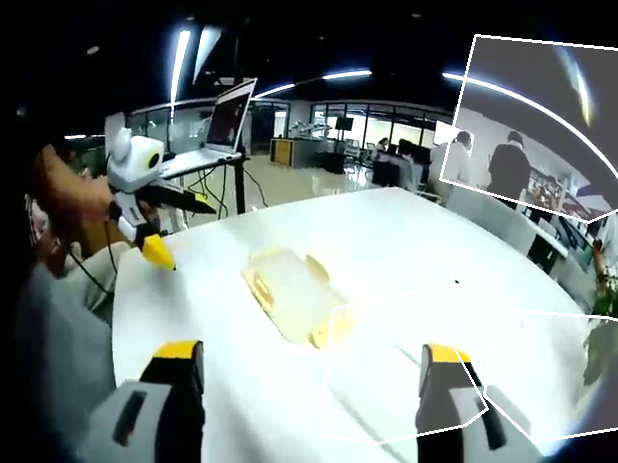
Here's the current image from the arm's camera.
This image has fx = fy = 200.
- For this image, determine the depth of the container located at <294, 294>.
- 11.9 inches.
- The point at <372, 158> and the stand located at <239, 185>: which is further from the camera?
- The point at <372, 158>.
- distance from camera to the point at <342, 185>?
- 148.4 inches.
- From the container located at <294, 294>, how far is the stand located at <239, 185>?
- 23.8 inches.
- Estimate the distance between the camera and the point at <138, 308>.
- 8.9 inches.
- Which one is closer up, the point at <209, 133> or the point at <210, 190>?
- The point at <209, 133>.
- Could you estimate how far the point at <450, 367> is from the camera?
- 2.6 inches.
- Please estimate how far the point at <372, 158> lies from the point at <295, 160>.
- 72.4 inches.
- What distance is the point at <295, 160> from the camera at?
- 183.5 inches.
